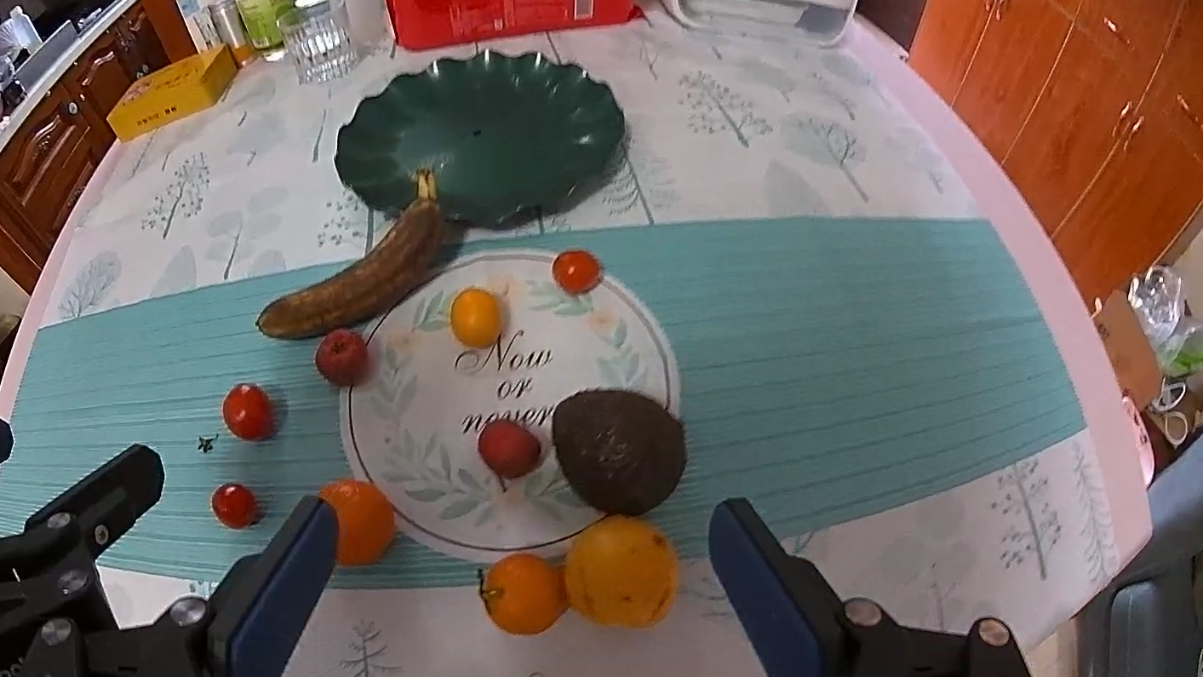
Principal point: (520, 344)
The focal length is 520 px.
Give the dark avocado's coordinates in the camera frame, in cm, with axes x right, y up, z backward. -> 4.3, -4.1, -23.3
